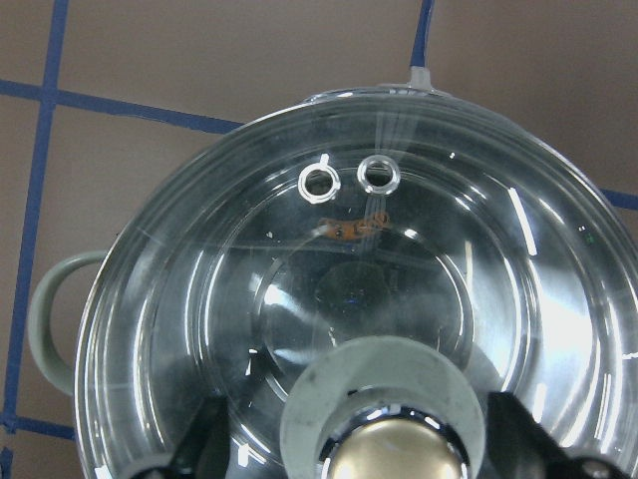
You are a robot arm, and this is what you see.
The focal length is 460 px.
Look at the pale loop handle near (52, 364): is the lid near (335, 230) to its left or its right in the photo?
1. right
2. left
1. right
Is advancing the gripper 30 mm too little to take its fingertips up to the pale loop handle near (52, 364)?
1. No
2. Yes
2. Yes
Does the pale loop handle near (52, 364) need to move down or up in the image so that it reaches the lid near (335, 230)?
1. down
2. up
2. up
